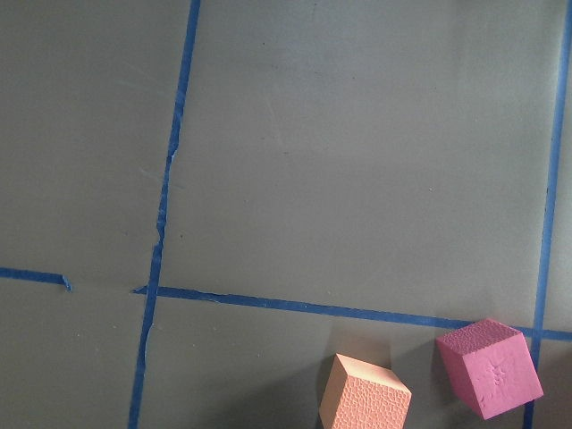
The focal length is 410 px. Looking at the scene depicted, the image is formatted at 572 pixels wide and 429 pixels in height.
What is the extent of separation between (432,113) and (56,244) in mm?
405

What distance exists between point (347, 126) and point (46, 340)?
369mm

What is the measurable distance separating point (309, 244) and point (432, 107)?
0.632 ft

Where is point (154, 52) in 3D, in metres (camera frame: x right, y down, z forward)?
(-0.136, -0.164, 0.422)

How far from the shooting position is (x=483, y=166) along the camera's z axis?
43.4 cm

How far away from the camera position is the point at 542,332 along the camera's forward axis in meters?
0.430

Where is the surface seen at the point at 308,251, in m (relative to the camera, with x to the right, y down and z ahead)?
(0.022, 0.039, 0.422)

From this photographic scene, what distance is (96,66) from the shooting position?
1.372 ft

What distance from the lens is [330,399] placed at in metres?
0.390

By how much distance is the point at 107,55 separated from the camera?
0.419m

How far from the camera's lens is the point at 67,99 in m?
0.416

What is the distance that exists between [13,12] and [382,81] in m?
0.383

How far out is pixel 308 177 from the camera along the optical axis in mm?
425

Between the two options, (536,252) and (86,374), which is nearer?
(86,374)

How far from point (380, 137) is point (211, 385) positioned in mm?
305

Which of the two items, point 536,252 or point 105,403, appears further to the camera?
point 536,252

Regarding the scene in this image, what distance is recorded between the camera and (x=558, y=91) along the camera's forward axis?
440 millimetres

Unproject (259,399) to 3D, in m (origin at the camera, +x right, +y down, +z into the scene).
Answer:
(-0.027, 0.186, 0.413)

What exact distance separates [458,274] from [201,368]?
0.916ft

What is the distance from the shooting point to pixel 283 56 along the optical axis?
0.428m
